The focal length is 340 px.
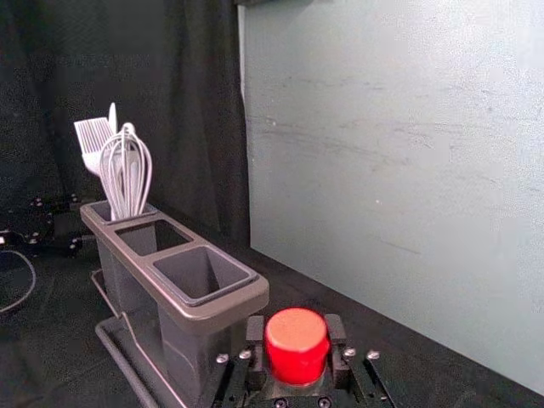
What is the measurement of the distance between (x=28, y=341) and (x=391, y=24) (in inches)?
29.55

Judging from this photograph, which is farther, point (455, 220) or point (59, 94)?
point (59, 94)

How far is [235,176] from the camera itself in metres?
0.995

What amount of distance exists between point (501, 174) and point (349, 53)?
1.232ft

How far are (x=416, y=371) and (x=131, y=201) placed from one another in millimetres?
345

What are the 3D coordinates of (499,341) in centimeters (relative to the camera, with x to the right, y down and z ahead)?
(43.6, 26.1, 63.4)

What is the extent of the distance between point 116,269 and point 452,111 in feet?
1.938

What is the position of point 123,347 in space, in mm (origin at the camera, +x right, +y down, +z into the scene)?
(-161, 156, 363)

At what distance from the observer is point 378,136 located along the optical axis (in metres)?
0.702

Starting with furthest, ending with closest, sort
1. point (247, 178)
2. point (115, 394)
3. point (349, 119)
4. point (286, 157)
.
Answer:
1. point (247, 178)
2. point (286, 157)
3. point (349, 119)
4. point (115, 394)

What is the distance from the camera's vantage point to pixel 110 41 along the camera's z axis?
30.33 inches

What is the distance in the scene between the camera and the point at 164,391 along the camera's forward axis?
0.305 meters

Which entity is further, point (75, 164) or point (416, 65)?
point (75, 164)

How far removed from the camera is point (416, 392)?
334 millimetres

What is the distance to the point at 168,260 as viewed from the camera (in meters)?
0.242

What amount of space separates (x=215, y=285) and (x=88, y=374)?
0.200 m

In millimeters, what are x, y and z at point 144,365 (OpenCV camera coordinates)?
(-128, 162, 336)

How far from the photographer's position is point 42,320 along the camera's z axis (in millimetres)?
414

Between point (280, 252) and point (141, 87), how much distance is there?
59.3cm

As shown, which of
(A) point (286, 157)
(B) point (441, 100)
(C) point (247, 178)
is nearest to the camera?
(B) point (441, 100)

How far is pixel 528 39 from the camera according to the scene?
0.497 meters

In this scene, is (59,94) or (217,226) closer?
(59,94)

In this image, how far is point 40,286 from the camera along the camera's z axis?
1.580 feet
